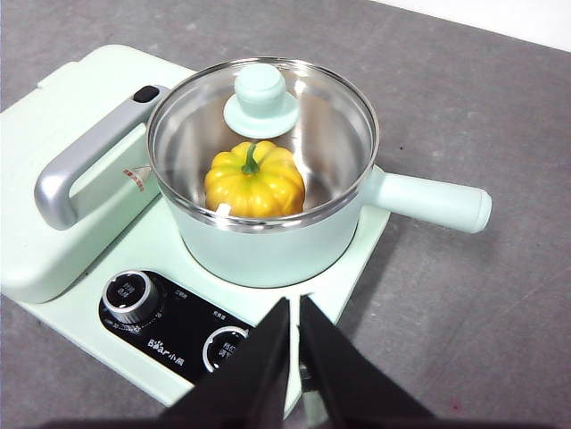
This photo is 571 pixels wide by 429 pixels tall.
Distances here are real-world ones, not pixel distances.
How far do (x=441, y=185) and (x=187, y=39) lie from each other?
0.47 m

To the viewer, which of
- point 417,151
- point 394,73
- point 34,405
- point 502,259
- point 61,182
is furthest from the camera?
point 394,73

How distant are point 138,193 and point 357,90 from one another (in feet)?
0.63

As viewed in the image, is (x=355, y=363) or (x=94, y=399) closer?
(x=355, y=363)

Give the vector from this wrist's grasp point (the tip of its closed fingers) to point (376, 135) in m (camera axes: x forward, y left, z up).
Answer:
(0.148, -0.056, 0.082)

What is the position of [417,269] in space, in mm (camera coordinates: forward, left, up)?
(378, -118, -53)

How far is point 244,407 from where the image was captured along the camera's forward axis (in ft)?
0.23

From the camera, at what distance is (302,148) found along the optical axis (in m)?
0.33

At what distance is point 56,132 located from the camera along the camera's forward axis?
1.168 ft

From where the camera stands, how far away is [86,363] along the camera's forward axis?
32.7cm

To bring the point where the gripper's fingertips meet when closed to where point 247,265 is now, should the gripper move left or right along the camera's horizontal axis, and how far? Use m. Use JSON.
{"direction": "left", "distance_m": 0.032}

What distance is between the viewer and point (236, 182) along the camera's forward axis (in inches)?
11.87

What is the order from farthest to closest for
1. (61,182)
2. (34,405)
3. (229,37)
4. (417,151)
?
(229,37), (417,151), (34,405), (61,182)

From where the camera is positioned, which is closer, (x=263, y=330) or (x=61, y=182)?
(x=263, y=330)

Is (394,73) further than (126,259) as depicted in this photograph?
Yes

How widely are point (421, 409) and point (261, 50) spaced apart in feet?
1.92

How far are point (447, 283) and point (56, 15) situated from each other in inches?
27.33

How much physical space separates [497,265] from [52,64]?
2.015ft

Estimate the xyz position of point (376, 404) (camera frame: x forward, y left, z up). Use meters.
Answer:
(0.069, -0.014, -0.033)

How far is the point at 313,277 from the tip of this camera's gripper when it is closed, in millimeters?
191

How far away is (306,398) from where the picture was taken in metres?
0.11

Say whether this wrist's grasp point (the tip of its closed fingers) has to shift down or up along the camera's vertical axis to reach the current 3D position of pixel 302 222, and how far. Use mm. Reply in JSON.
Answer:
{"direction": "up", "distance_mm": 24}

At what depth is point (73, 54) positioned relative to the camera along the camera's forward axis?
22.69 inches

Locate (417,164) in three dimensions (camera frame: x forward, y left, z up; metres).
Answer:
(0.455, -0.141, 0.056)

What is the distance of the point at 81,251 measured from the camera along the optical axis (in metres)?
0.30

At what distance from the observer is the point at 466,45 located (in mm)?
588

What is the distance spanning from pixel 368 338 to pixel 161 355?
0.549ft
